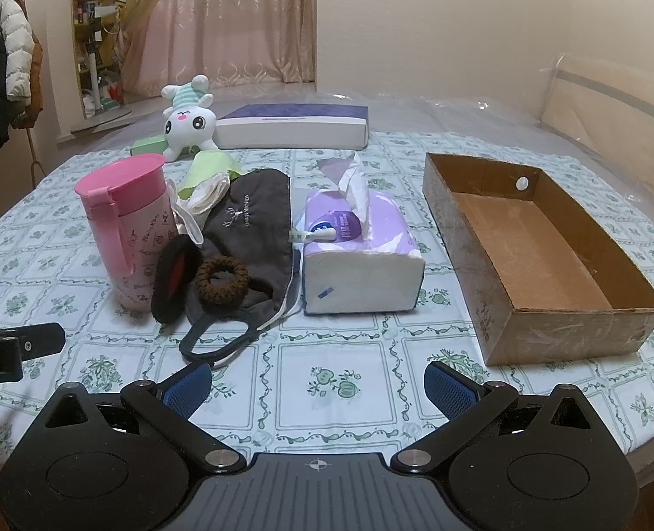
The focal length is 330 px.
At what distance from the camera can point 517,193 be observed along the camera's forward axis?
19.24 inches

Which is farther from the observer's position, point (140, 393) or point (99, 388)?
point (99, 388)

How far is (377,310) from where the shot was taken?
0.29 m

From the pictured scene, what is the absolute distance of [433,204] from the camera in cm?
43.6

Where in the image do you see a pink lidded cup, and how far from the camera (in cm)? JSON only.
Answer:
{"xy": [121, 226], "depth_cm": 23.5}

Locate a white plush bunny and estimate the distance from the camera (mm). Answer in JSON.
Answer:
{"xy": [188, 119], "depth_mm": 604}

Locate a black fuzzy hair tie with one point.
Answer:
(173, 280)

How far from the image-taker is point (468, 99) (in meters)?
1.31

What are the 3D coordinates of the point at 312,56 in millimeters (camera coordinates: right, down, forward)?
(-80, -1353, 1812)

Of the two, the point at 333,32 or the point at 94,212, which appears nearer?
the point at 94,212

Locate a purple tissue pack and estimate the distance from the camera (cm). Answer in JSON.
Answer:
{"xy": [357, 249], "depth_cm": 25.4}

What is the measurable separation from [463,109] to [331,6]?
740 millimetres

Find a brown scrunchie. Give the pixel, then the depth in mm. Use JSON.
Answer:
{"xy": [222, 282], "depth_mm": 282}

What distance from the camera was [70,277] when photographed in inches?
12.94

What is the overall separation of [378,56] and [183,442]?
1.60m

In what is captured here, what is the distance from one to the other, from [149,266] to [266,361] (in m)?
0.14

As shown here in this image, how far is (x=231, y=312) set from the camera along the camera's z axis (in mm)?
277

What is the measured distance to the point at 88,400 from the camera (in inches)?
2.68

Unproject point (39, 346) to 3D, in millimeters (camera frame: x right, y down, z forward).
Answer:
(-170, 45, 133)

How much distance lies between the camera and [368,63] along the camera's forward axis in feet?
4.25

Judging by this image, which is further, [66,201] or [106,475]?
[66,201]

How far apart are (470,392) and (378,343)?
0.17 metres

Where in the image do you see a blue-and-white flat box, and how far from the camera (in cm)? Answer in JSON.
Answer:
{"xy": [292, 126], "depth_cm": 65.4}
